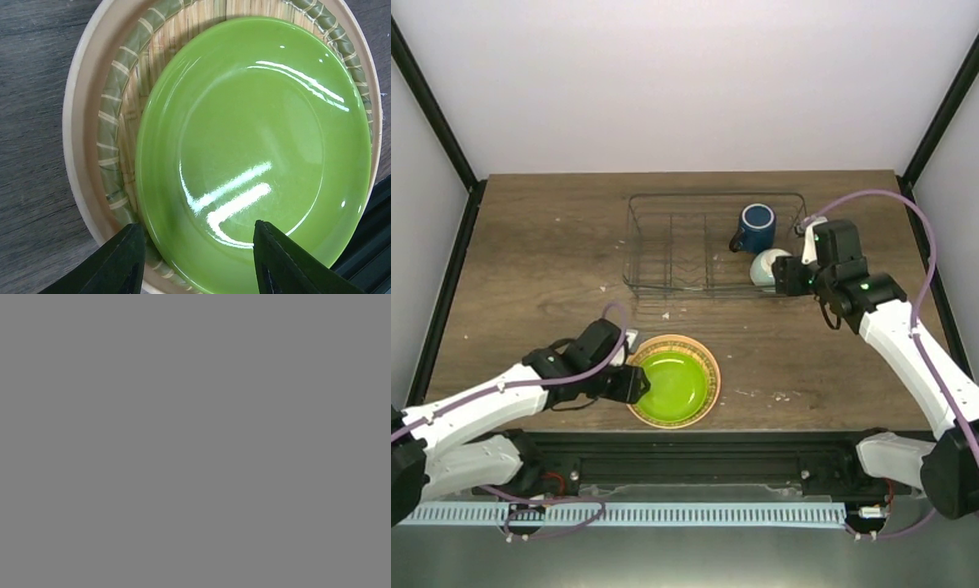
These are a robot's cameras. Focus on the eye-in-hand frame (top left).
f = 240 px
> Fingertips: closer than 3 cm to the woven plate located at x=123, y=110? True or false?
false
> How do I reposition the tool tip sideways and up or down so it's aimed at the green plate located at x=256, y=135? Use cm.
right 3.3 / up 2.1
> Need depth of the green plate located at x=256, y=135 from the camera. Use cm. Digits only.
13.8
